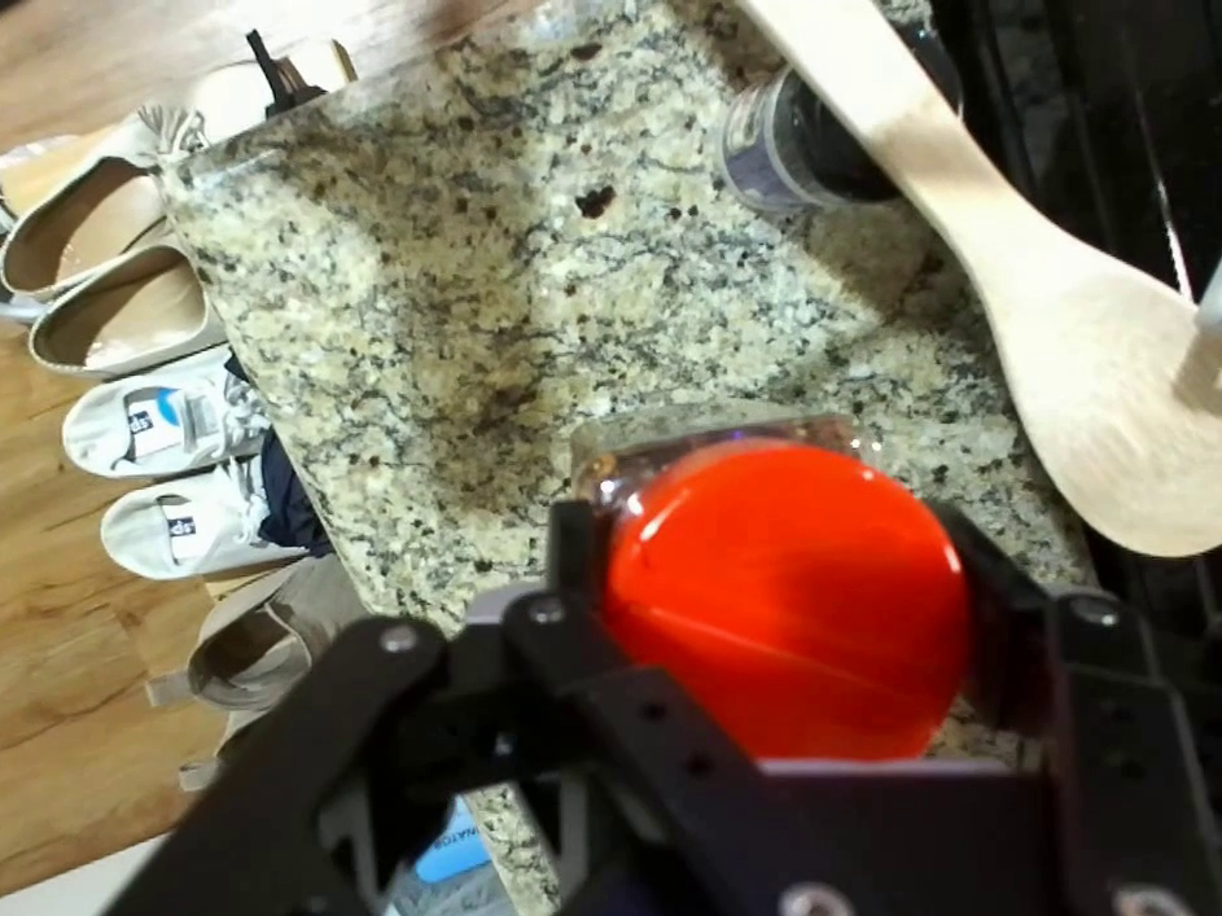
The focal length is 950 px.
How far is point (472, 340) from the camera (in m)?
0.356
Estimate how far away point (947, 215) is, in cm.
23.8
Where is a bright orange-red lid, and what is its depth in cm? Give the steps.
Position in the image: (785, 594)
Edge pixels: (605, 596), (966, 601)
Size in pixels = √((966 − 605)² + (601 − 596)²) = 361 px
True size ≈ 5.4 cm
Distance from the camera = focal length × true size / size in pixels = 950 × 5.4 / 361 = 14.2 cm
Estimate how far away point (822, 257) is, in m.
0.354
